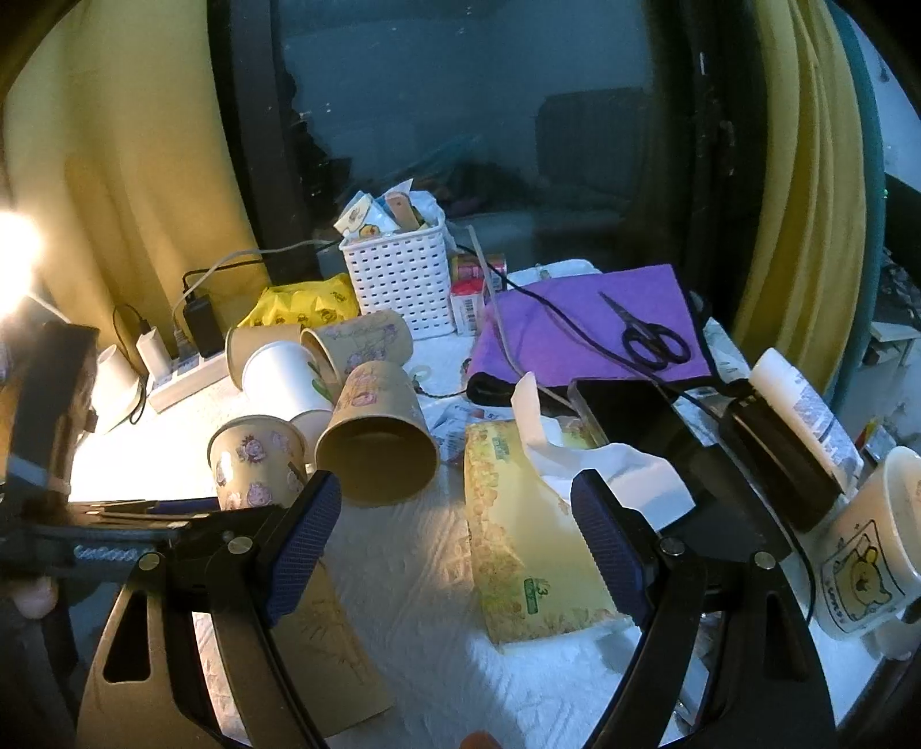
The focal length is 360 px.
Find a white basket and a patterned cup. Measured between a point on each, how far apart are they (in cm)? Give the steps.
White basket: pixel (401, 271), depth ≈ 32.6 cm
Patterned cup: pixel (254, 453), depth ≈ 17.8 cm
Difference across the image ≈ 15.9 cm
Depth difference = 32.6 − 17.8 = 14.8 cm
Total distance = √(difference across the image² + depth difference²) = √(15.9² + 14.8²) = 21.7 cm
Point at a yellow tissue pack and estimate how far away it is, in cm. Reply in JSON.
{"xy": [539, 581], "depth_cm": 12.1}
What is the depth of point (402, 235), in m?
0.30
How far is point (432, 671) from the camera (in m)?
0.13
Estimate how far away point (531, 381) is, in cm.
15.2
